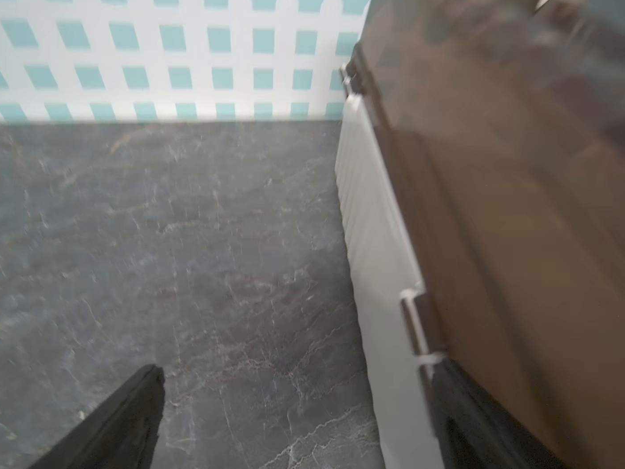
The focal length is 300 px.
Q1. As seen in the photo, which lies farther from the camera: the point at <179, 314> or the point at <484, 436>? Use a full sentence.
A1. Of the two, the point at <179, 314> and the point at <484, 436>, the farther is the point at <179, 314>.

Q2. The point at <124, 464> from the point at <574, 165>, distance? Use a full sentence.
A2. Measured in 3D, the distance from the point at <124, 464> to the point at <574, 165> is 13.9 cm.

Q3. What distance is the point at <124, 464> from the camera at? Use a full sentence.
A3. In this image, the depth of the point at <124, 464> is roughly 8.0 cm.

Q4. Tell me the distance between the camera and the point at <589, 313>. Use a full sentence.
A4. Along the camera's viewing axis, the point at <589, 313> is 7.8 cm out.

